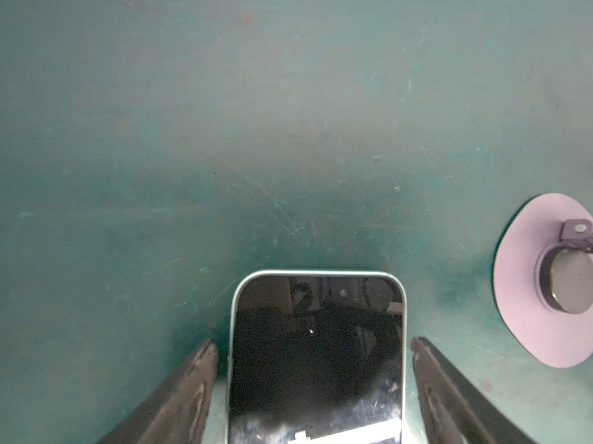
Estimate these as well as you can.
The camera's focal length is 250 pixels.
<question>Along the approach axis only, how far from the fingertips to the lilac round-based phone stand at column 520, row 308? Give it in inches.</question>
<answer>1.3 in</answer>
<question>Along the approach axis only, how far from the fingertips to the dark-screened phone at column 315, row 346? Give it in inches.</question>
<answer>0.3 in</answer>
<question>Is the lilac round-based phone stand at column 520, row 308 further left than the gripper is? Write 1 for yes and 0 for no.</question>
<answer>0</answer>
